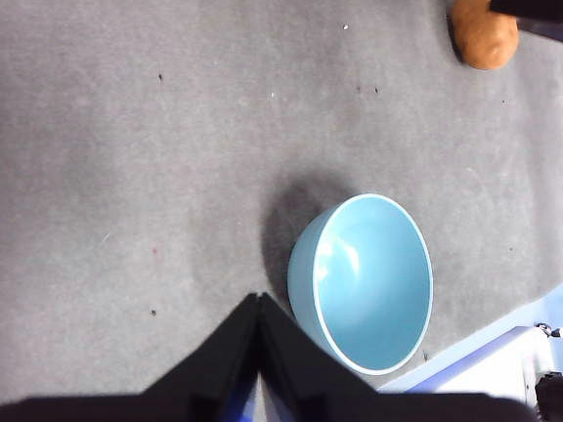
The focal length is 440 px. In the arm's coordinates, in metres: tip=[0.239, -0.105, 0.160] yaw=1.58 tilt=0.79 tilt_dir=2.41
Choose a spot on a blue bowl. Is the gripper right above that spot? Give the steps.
Blue bowl: at (360, 275)
Where the gripper would land: (105, 317)
Gap right in the picture ≈ 0.196 m
Gap up in the picture ≈ 0.029 m
Picture right, in the arm's axes = (cos(yaw), sin(yaw)) = (cos(1.58), sin(1.58)) = (-0.009, 1.000)
Picture up, in the arm's axes = (-sin(yaw), cos(yaw)) = (-1.000, -0.009)
Move = gap right × picture right + gap up × picture up = 0.196 × (-0.009, 1.000) + 0.029 × (-1.000, -0.009) = (-0.031, 0.196) m
Target = tip + move = (0.239, -0.105) + (-0.031, 0.196) = (0.208, 0.091) m
Distance to move = √((-0.031)² + 0.196²) = 0.198 m
Lined up (within 0.02 m)? 0.198 ≥ 0.02, so no
